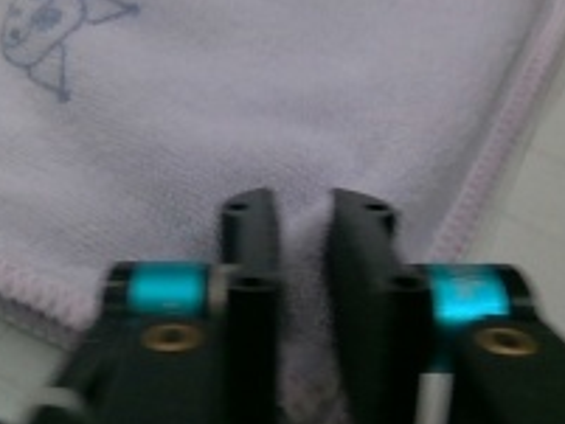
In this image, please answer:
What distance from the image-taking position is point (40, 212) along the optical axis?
9.7 cm

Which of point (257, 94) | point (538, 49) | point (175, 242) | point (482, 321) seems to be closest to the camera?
point (482, 321)

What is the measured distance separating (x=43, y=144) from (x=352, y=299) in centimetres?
6.0

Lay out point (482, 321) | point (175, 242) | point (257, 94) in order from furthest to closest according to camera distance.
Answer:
point (257, 94), point (175, 242), point (482, 321)

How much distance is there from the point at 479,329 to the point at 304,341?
0.03m

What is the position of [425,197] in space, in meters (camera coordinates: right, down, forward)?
(0.026, -0.003, 0.114)

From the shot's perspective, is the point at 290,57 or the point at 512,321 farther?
the point at 290,57

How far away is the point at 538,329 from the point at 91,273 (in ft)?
0.21

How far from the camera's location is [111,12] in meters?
0.12

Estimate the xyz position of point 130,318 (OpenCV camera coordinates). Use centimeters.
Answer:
(-1.9, 1.3, 7.6)

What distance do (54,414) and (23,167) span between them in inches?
2.08

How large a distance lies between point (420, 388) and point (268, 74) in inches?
2.88

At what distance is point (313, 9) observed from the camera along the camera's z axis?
141mm

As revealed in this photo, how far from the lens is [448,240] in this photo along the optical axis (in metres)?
0.11

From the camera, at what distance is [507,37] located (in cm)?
15.4

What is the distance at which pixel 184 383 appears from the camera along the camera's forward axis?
6.1 cm

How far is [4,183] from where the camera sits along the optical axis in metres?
0.10

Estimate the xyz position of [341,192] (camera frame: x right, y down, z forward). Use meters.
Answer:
(0.010, -0.003, 0.102)

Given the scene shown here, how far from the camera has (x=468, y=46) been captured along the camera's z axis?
0.491 ft

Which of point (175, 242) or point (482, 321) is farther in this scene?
point (175, 242)

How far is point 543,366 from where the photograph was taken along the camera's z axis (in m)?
0.07

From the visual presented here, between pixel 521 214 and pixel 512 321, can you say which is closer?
pixel 512 321

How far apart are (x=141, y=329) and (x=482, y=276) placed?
45 mm
